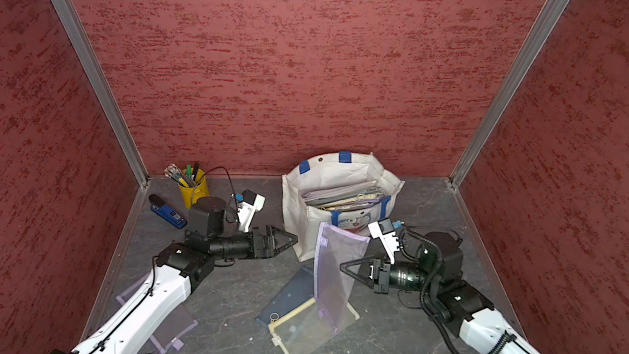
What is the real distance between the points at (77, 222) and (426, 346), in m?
0.980
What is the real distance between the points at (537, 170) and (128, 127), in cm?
123.4
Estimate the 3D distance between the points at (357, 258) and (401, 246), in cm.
9.2
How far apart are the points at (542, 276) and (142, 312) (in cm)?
96.1
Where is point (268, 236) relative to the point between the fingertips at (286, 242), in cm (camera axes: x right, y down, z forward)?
-3.5, -2.1, -9.2
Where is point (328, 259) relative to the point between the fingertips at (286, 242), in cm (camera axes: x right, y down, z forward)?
9.4, 4.0, 0.1
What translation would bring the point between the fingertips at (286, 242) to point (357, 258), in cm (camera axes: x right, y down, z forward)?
14.8, 2.8, -4.8
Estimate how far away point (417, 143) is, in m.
1.145
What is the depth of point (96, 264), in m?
0.980
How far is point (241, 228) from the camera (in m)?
0.689
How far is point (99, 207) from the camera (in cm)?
99.5
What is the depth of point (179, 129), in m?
1.099
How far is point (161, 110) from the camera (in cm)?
104.6
